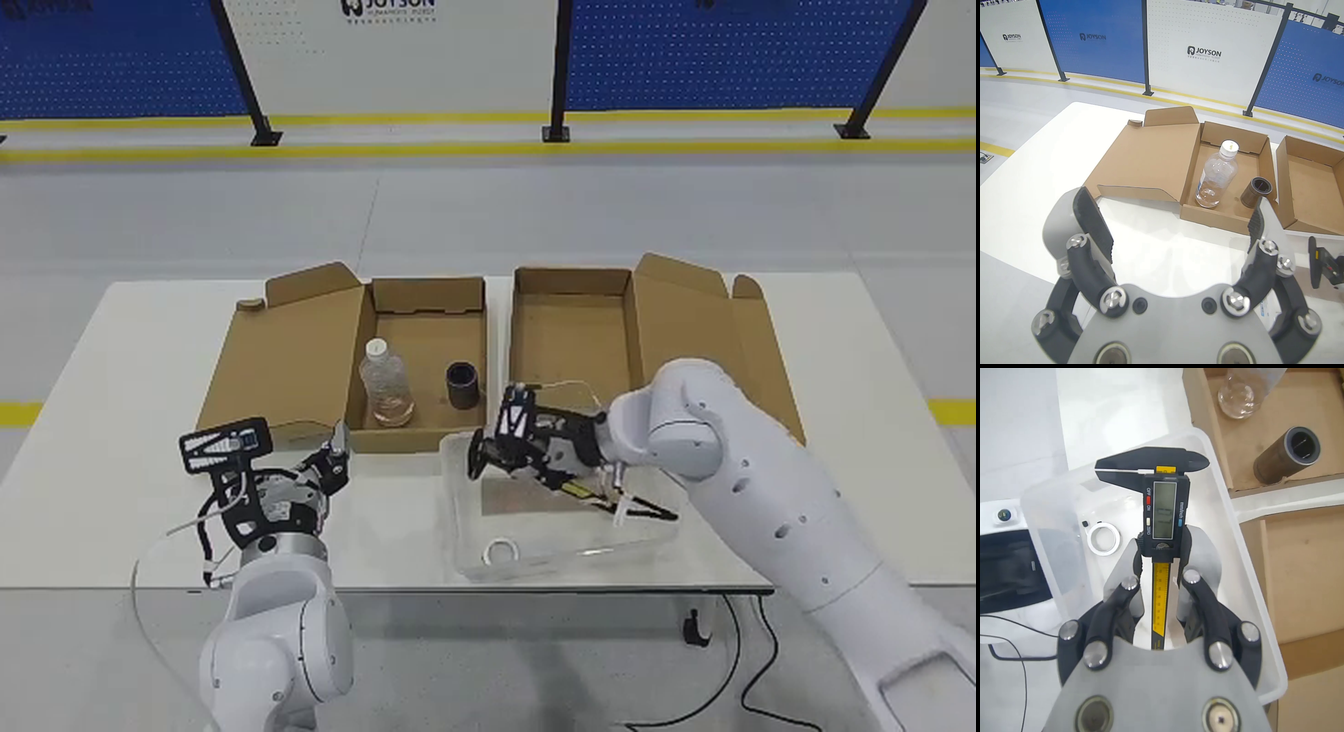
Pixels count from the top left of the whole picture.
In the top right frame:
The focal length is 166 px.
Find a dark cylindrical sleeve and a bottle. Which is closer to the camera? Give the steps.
Dark cylindrical sleeve: at (1257, 192), depth: about 37.6 cm
Bottle: at (1218, 175), depth: about 32.2 cm
Compare the depths: 32.2 < 37.6
Closer: bottle
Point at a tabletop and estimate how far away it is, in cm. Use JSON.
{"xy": [1044, 172], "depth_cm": 45.9}
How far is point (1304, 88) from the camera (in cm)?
183.8
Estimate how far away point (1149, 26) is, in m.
1.789
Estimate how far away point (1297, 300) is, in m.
0.069
